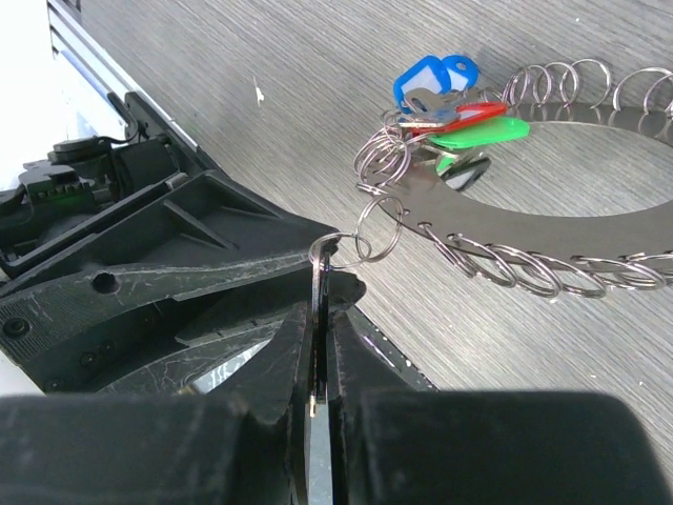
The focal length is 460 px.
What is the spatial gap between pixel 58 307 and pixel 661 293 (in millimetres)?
263

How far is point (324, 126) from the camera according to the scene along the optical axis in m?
0.34

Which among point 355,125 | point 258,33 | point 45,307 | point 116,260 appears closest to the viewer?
point 45,307

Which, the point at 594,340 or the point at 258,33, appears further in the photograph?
the point at 258,33

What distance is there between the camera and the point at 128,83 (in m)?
0.52

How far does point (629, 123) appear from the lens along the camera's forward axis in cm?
20.2

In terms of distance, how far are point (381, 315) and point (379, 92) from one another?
17.1 centimetres

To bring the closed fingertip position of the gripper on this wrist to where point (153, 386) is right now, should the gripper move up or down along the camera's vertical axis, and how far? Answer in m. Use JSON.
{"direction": "down", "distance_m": 0.030}

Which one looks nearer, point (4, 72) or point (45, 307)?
point (45, 307)

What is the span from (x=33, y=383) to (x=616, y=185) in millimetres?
264

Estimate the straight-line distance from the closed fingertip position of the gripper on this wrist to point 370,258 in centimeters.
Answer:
19.3

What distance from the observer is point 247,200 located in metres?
0.18

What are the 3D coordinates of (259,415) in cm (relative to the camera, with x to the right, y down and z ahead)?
(-0.7, 1.4, 3.9)

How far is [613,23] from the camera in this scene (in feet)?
0.65

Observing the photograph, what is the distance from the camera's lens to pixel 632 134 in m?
0.21

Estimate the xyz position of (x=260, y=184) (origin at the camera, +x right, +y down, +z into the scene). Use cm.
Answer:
(-7.0, -6.2, 41.6)

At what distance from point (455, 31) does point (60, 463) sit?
0.27 m

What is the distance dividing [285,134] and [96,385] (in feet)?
0.83

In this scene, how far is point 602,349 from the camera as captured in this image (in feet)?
0.84

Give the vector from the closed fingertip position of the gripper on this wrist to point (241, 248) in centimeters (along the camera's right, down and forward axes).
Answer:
(-2.8, -2.1, 0.9)

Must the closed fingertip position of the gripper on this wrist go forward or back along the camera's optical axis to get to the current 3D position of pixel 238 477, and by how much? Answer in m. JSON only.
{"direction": "back", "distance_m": 0.114}

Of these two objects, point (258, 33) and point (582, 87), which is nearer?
point (582, 87)

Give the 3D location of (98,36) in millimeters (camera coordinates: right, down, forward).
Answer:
(-279, -253, 527)

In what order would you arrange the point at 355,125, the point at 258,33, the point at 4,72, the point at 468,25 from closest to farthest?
1. the point at 468,25
2. the point at 355,125
3. the point at 258,33
4. the point at 4,72

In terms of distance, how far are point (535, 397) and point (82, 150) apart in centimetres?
45.7

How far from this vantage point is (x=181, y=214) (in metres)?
0.18

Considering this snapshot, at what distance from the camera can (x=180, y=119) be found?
1.543 ft
